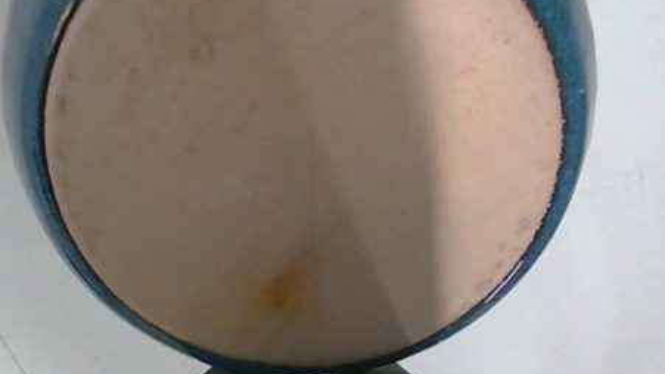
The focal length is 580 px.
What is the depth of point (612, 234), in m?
0.150
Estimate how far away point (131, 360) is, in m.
0.163
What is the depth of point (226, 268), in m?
0.084
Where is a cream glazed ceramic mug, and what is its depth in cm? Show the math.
Location: (298, 117)
Edges: (12, 136), (586, 136)
Apparent size = 586 - 12 = 574 px
Real size ≈ 7.8 cm
Distance from the camera = focal length · real size / apparent size = 580 · 7.8 / 574 = 7.9 cm
